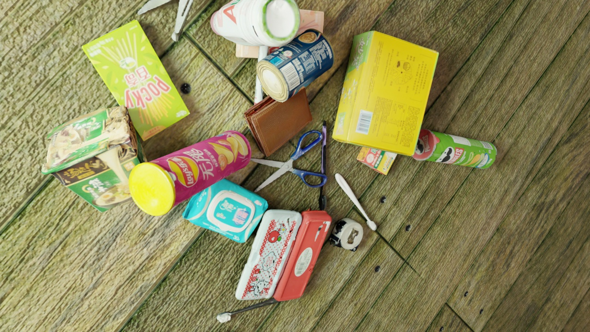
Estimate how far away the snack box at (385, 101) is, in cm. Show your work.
Opposite edges: (398, 38), (372, 148)
True size across the line of sight ≈ 21.9 cm
Size in pixels = √((398 − 372)² + (148 − 38)²) = 113 px
Focal length ≈ 420 px
Distance = focal length × true size ÷ size in pixels = 420 × 21.9 ÷ 113 = 81.4 cm
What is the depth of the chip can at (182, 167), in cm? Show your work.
Opposite edges: (131, 196), (251, 152)
True size across the line of sight ≈ 18.9 cm
Size in pixels = √((251 − 131)² + (196 − 152)²) = 128 px
Distance = focal length × true size ÷ size in pixels = 420 × 18.9 ÷ 128 = 62.0 cm
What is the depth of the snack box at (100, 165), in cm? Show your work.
Opposite edges: (102, 108), (102, 211)
True size across the line of sight ≈ 14.4 cm
Size in pixels = 211 − 108 = 103 px
Distance = focal length × true size ÷ size in pixels = 420 × 14.4 ÷ 103 = 58.7 cm
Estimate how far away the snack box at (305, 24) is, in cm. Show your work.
Opposite edges: (235, 50), (323, 15)
True size across the line of sight ≈ 16.3 cm
Size in pixels = √((323 − 235)² + (50 − 15)²) = 95 px
Distance = focal length × true size ÷ size in pixels = 420 × 16.3 ÷ 95 = 72.1 cm
